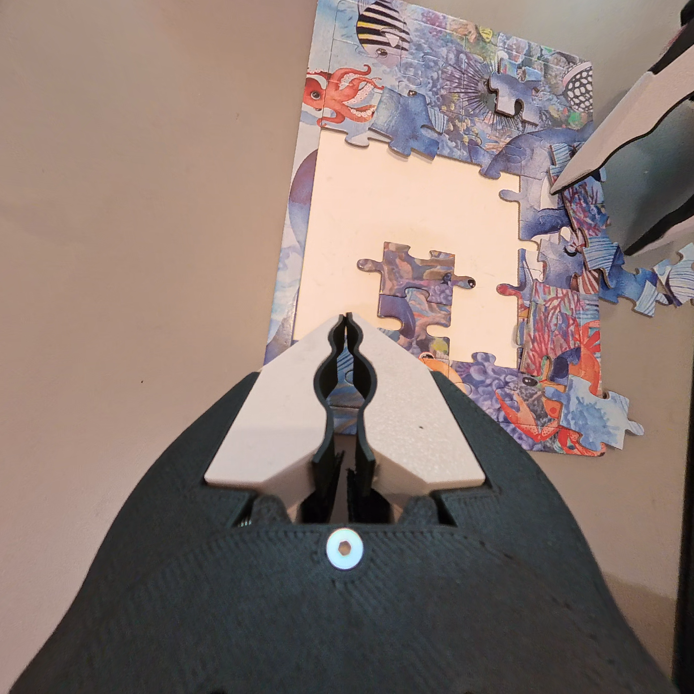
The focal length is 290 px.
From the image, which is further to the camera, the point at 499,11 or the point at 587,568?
the point at 499,11

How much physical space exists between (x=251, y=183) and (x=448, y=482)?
0.601ft

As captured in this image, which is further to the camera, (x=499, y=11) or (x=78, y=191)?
(x=499, y=11)

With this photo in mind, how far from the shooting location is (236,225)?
0.546 feet

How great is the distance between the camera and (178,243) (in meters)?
0.16

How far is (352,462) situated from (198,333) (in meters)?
0.11

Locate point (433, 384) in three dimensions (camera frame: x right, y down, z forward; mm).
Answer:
(27, 12, 90)

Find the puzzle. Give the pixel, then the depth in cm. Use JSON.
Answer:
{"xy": [413, 210], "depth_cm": 18.7}

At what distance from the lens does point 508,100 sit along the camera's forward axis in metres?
0.21

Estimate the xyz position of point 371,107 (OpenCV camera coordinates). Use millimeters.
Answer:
(16, -157, 191)

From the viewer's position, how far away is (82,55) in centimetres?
16.4

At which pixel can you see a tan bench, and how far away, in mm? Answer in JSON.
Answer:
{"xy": [150, 225], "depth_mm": 158}

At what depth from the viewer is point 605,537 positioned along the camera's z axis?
178mm

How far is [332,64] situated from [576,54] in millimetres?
200

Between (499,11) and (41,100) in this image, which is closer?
(41,100)

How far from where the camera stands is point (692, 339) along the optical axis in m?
0.21

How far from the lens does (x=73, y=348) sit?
144 mm

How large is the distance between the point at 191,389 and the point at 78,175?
0.426ft

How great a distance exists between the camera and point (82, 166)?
0.513 ft
